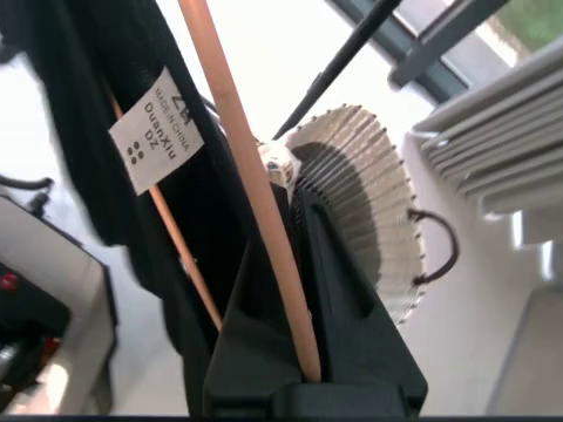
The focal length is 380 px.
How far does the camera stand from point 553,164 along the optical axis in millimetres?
1059

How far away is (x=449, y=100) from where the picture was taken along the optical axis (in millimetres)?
1196

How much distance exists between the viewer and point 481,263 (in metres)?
1.296

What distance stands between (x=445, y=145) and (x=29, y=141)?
3.887 feet

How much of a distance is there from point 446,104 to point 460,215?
1.205 feet

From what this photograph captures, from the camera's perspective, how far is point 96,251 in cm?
92.3

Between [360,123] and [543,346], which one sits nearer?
[360,123]

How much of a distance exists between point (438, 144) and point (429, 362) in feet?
2.234

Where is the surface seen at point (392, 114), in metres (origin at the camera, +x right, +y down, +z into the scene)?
(0.368, -0.323, 1.287)

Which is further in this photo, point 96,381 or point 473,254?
point 473,254

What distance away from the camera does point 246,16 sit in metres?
1.179

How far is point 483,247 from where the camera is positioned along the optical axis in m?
1.309

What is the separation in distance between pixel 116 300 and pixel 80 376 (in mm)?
206

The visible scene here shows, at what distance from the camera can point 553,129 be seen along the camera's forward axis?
99.8 cm

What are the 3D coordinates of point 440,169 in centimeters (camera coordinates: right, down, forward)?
(52.2, -13.7, 128.1)

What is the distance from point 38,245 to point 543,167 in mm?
1285

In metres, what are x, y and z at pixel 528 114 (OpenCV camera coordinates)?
(0.640, -0.251, 1.015)

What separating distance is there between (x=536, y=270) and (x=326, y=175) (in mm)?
944

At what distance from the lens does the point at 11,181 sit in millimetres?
864

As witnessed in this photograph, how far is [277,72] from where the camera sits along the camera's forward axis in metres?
1.177

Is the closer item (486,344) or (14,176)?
(14,176)
